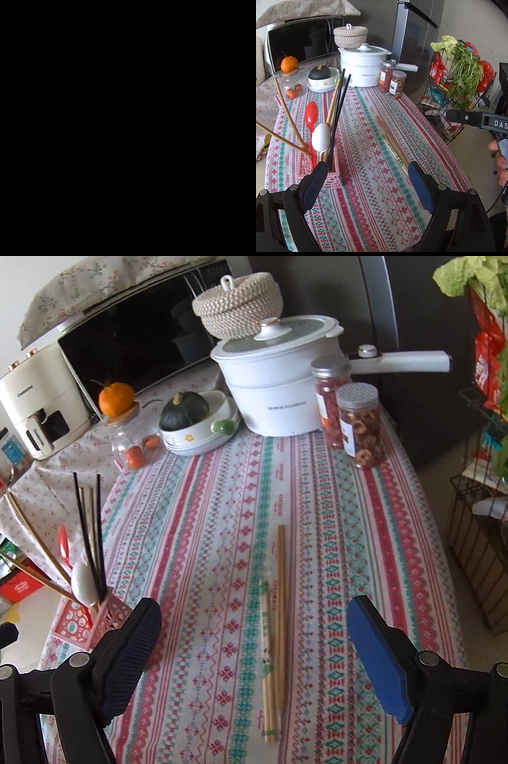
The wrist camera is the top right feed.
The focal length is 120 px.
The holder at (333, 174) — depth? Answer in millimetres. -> Approximately 172 mm.
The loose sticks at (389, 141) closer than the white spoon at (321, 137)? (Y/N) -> N
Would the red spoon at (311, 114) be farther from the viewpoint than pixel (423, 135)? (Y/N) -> N
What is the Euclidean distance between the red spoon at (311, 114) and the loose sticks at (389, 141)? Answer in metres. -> Roughly 0.246 m.
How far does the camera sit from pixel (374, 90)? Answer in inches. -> 22.0 in from the camera.
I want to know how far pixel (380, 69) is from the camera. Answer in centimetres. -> Approximately 50.9 cm.
